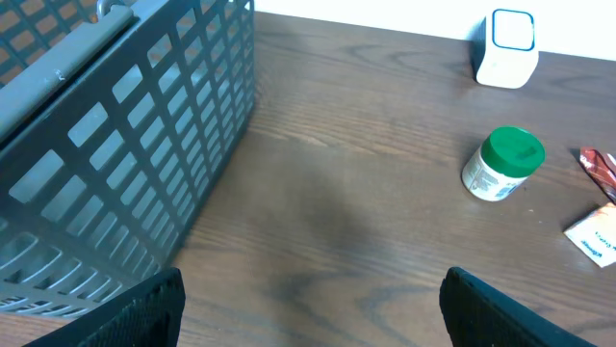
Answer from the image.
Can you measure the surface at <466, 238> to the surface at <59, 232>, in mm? 407 mm.
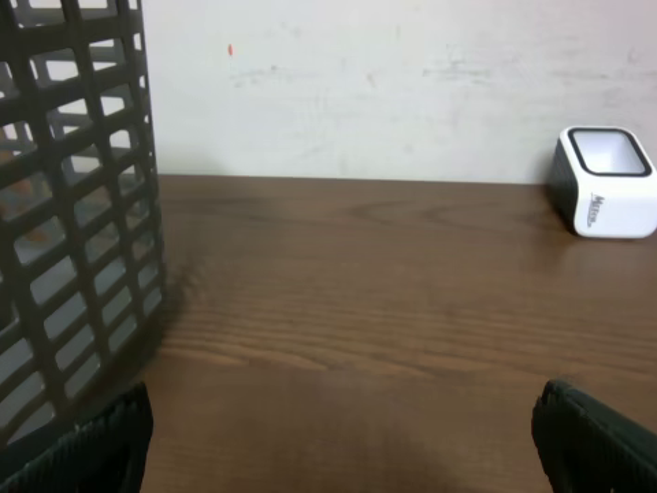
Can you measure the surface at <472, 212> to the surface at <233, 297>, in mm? 296 mm.
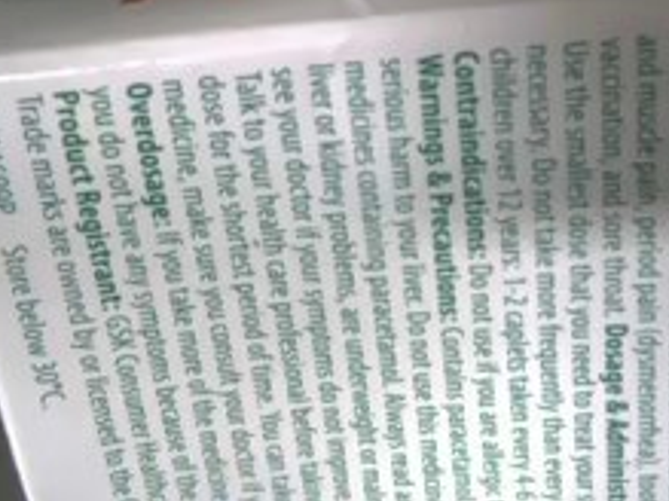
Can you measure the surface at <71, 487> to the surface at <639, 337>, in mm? 41 mm.
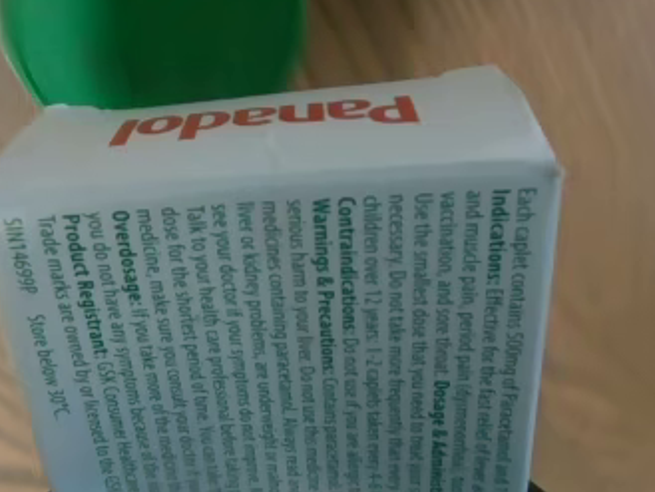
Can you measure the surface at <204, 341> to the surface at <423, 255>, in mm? 24 mm.
